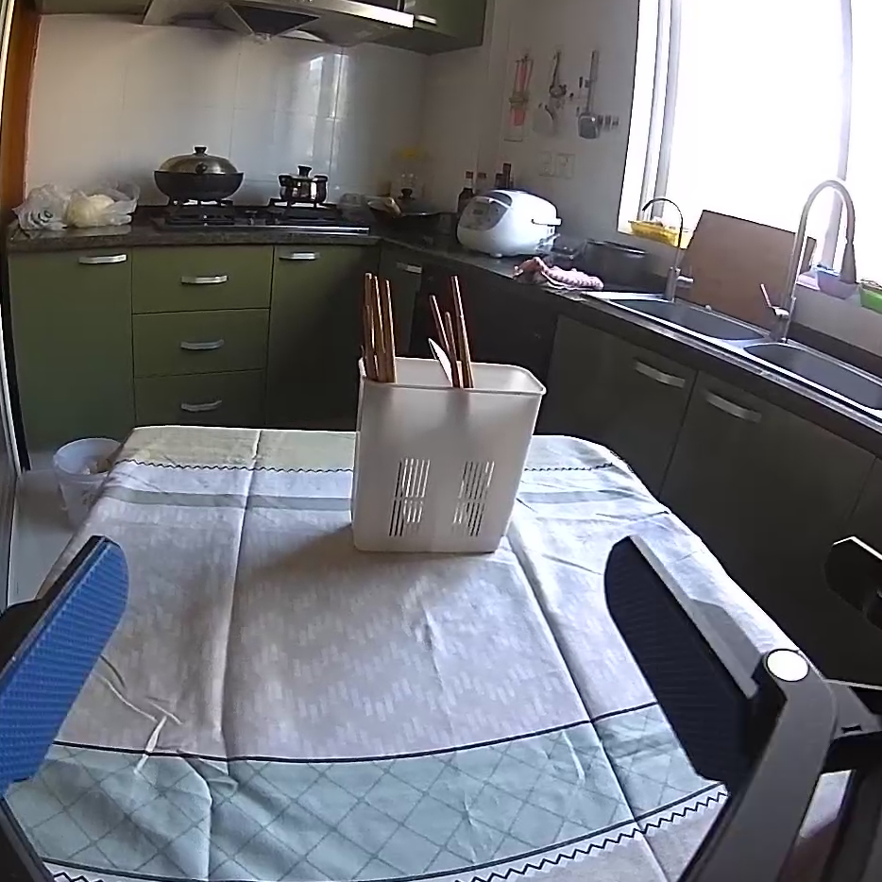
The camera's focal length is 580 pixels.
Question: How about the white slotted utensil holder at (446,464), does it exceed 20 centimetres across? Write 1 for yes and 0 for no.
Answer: 0

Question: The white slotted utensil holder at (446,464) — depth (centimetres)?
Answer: Somewhere near 45.0 centimetres.

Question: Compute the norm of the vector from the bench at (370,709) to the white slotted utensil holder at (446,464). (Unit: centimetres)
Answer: Best guess: 19.9 centimetres.

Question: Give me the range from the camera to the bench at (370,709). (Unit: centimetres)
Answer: 32.3 centimetres from the camera.

